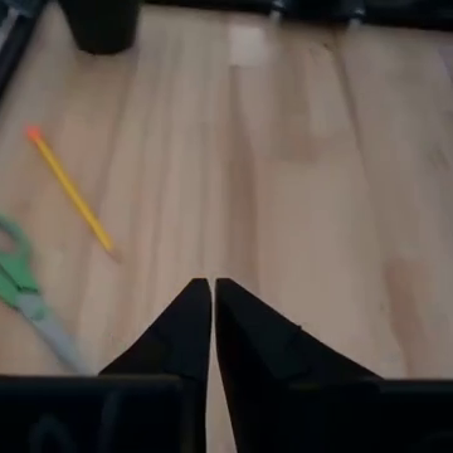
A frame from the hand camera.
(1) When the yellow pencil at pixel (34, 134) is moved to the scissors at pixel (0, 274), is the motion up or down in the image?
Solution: down
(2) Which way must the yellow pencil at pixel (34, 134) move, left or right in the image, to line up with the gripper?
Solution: right
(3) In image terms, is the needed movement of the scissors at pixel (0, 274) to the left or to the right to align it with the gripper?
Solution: right
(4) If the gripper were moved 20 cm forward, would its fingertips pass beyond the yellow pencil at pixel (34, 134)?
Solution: no
